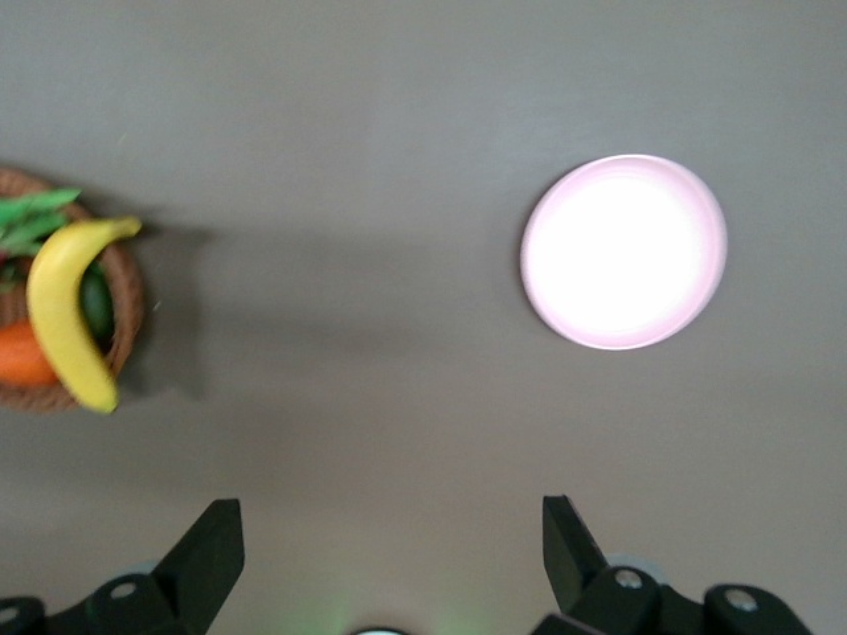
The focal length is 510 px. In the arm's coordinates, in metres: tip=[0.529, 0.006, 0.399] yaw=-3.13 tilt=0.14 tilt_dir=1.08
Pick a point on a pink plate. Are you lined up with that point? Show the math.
Pink plate: at (625, 248)
Where the gripper would land: (437, 287)
Gap right in the image: about 0.194 m
Gap up in the image: about 0.043 m
Image right, in the arm's axes = (cos(yaw), sin(yaw)) = (cos(-3.13), sin(-3.13)) = (-1.000, -0.012)
Image up, in the arm's axes = (-sin(yaw), cos(yaw)) = (0.012, -1.000)
Move = gap right * image right + gap up * image up = 0.194 * (-1.000, -0.012) + 0.043 * (0.012, -1.000) = (-0.193, -0.045) m
New position = tip + move = (0.529, 0.006) + (-0.193, -0.045) = (0.336, -0.039) m
Distance to move = sqrt((-0.193)^2 + (-0.045)^2) = 0.198 m
Lined up (within 0.02 m)? 0.198 >= 0.02, so no
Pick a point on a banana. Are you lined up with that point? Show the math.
Banana: at (60, 265)
Where the gripper would land: (437, 287)
Gap right in the image: about -0.335 m
Gap up in the image: about 0.041 m
Image right, in the arm's axes = (cos(yaw), sin(yaw)) = (cos(-3.13), sin(-3.13)) = (-1.000, -0.012)
Image up, in the arm's axes = (-sin(yaw), cos(yaw)) = (0.012, -1.000)
Move = gap right * image right + gap up * image up = -0.335 * (-1.000, -0.012) + 0.041 * (0.012, -1.000) = (0.335, -0.037) m
New position = tip + move = (0.529, 0.006) + (0.335, -0.037) = (0.864, -0.031) m
Distance to move = sqrt(0.335^2 + (-0.037)^2) = 0.337 m
Lined up (within 0.02 m)? 0.337 >= 0.02, so no
